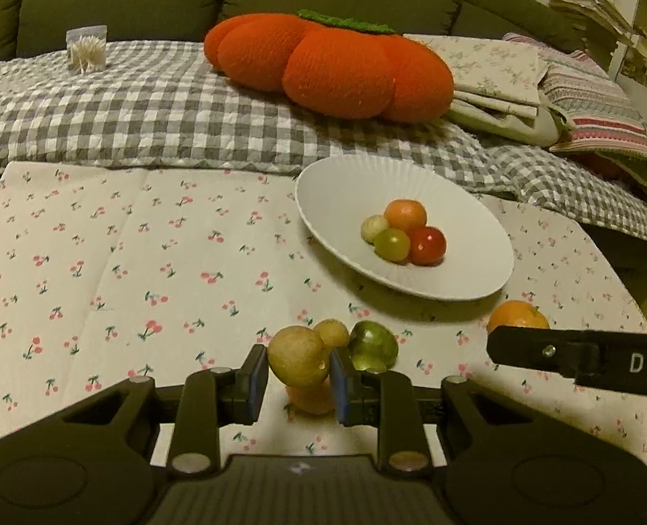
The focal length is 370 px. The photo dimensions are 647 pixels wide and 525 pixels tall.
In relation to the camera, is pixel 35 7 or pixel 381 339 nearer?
pixel 381 339

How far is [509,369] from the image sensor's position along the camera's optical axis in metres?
0.257

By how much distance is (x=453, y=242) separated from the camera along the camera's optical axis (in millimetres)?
352

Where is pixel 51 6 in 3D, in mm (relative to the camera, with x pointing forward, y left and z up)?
(570, 675, 662)

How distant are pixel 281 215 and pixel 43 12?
92.8 cm

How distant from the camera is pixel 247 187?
1.221 feet

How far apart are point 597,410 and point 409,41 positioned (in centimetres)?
50.0

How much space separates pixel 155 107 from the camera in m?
0.364

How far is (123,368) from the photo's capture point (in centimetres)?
19.8

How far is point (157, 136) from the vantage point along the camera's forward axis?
356 millimetres

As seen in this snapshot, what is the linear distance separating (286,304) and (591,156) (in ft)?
2.462

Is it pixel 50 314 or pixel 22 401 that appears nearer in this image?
pixel 22 401

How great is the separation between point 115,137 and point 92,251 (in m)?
0.156

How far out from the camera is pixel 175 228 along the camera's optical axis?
0.307m

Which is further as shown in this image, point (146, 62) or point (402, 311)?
point (146, 62)

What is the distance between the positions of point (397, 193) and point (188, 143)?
0.764 ft

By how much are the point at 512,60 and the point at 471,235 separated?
50.6 centimetres

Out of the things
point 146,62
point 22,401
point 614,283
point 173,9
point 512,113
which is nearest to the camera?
point 22,401

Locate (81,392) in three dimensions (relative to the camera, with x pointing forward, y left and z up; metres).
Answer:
(0.177, 0.144, -0.078)

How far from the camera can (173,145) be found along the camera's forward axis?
36.0cm

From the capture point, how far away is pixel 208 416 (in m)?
0.076

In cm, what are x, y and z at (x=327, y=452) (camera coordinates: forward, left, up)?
(18.8, -0.3, -10.7)

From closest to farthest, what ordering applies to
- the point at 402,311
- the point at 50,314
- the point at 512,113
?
the point at 50,314, the point at 402,311, the point at 512,113
